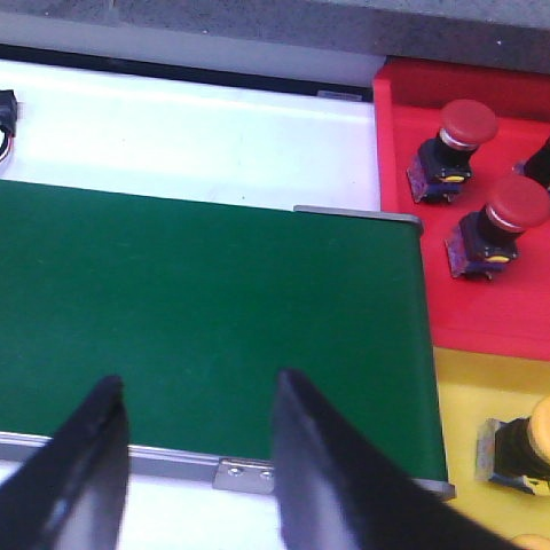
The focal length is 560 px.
Input: To line up sideways with the red tray at column 499, row 311, should the gripper move to the left or to the right?
Output: right
Input: Should the red tray at column 499, row 311 go down or up in the frame in order to reach the yellow button at column 537, row 446?
Output: down
Input: If the fingertips moved straight toward the yellow tray at column 476, row 401 and could travel 16 cm, would they reach it?
Output: no
Input: Which way should someone move the yellow button at column 537, row 446 so it appears centred left-to-right in the photo, with the camera unchanged?
Output: left
Input: i'm wondering: would 21 cm forward take the fingertips past the yellow button at column 537, row 446?
Output: yes
